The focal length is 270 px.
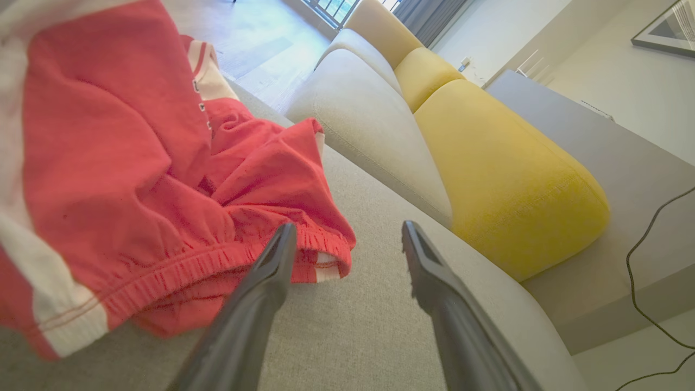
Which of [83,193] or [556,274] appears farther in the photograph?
[556,274]

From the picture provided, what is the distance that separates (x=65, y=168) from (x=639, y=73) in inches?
78.95

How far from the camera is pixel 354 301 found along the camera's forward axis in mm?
259

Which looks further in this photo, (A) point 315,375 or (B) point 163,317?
(A) point 315,375

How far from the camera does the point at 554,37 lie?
61.80 inches

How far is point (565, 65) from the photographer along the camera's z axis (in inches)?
64.01

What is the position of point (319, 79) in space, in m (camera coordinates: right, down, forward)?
(-0.096, -0.421, 0.865)

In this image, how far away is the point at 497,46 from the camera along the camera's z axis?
1881 mm

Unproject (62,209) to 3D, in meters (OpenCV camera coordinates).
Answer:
(-0.119, 0.001, 0.104)

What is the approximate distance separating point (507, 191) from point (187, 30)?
1.486 m

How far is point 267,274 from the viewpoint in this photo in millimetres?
78

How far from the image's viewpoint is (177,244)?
0.442 feet

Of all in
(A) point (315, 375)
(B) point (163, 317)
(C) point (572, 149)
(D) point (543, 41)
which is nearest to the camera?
(B) point (163, 317)

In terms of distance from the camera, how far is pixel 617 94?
125.3 centimetres

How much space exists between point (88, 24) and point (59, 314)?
146 mm

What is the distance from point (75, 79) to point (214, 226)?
104 millimetres

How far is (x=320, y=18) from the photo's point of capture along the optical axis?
10.645 ft

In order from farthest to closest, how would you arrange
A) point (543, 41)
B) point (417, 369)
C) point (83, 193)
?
1. point (543, 41)
2. point (417, 369)
3. point (83, 193)

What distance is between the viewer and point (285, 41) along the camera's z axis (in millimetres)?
2052

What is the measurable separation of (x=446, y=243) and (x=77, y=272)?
19.41 inches

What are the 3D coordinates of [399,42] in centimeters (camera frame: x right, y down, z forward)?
(48.2, -158.4, 251.0)

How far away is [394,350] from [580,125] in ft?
4.216
